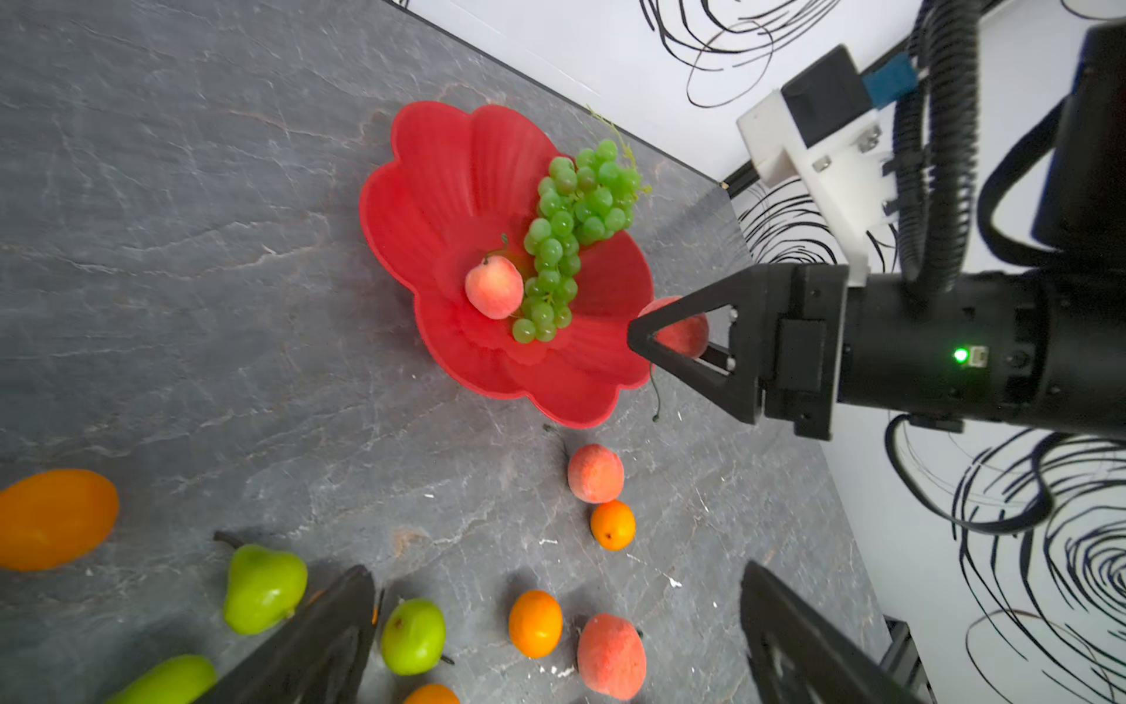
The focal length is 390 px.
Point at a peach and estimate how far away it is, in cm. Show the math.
Position in the image: (611, 651)
Endpoints: (578, 646), (646, 667)
Size in pixels = √((646 − 578)² + (667 − 646)²) = 71 px
True size ≈ 4.4 cm
Depth = focal length × true size ÷ size in pixels = 390 × 4.4 ÷ 71 = 24.2 cm
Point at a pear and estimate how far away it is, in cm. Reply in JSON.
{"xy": [267, 578], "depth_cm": 16.6}
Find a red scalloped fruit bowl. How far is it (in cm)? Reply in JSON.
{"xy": [451, 196], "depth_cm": 31.7}
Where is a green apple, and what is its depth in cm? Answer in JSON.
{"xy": [412, 643], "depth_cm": 18.9}
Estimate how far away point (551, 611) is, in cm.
23.7
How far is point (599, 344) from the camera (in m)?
0.35
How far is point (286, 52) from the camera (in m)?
0.28
